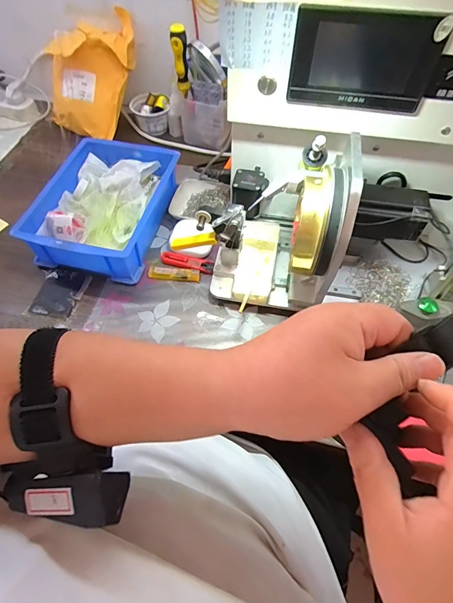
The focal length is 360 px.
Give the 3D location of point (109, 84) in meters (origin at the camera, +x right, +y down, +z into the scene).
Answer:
(-0.229, -0.424, 0.692)

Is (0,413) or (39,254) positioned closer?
(0,413)

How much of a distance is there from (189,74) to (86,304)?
0.452 meters

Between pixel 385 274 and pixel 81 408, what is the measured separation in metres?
0.457

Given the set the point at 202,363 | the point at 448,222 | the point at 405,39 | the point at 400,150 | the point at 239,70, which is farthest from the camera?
the point at 448,222

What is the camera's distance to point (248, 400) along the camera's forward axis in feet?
0.607

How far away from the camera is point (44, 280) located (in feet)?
1.808

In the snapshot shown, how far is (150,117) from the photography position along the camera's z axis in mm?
722

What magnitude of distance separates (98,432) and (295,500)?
0.872 feet

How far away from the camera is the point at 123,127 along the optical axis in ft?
2.510

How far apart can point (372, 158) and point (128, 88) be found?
1.667 feet

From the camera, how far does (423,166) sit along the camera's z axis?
1.576ft

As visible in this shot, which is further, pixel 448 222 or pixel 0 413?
pixel 448 222

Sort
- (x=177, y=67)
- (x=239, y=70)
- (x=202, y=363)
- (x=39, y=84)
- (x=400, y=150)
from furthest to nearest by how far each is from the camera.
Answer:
(x=39, y=84)
(x=177, y=67)
(x=400, y=150)
(x=239, y=70)
(x=202, y=363)

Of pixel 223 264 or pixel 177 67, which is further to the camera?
pixel 177 67

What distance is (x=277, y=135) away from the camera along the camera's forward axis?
1.565 ft

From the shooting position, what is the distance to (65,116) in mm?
743

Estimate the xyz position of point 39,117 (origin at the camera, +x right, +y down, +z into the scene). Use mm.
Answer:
(-424, -417, 799)

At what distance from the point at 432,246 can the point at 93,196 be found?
1.812 ft

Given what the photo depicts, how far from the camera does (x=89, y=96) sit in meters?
0.701

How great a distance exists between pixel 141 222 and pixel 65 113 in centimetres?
40.5

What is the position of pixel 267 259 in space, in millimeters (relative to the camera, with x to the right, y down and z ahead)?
(61, -62, 533)

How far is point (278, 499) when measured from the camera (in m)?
0.350
